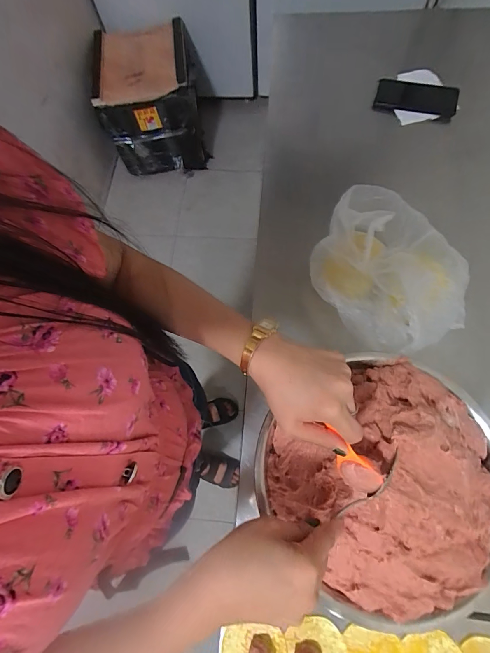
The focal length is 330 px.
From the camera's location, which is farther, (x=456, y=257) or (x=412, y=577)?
(x=456, y=257)

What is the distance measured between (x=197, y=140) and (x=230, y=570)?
1.691m

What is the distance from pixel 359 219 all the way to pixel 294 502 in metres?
0.401

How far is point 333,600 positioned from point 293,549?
0.175 meters

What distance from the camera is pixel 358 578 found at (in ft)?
1.097

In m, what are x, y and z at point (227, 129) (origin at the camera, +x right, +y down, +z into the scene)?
(-0.089, -1.026, 1.701)

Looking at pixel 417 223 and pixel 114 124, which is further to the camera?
pixel 114 124

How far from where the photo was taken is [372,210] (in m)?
0.492

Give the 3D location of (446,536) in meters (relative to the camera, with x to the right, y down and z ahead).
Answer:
(0.199, 0.208, 0.324)

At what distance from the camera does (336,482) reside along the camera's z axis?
35.1 centimetres

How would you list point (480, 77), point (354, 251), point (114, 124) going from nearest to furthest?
point (354, 251)
point (480, 77)
point (114, 124)

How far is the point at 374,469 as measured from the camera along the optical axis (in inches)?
11.76

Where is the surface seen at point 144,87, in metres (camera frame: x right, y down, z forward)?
(-0.407, -0.969, 1.327)

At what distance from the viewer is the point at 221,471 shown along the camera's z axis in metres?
1.168

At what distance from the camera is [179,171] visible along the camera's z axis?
1610 millimetres

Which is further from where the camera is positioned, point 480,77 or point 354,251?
point 480,77

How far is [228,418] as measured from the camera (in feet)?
4.165

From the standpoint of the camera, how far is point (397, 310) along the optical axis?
0.492 metres

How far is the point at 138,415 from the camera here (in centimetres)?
25.5

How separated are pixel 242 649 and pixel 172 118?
1.675 metres

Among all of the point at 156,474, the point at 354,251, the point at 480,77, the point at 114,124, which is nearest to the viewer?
the point at 156,474

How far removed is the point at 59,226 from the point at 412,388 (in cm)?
38.0

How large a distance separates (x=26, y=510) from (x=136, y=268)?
0.785ft
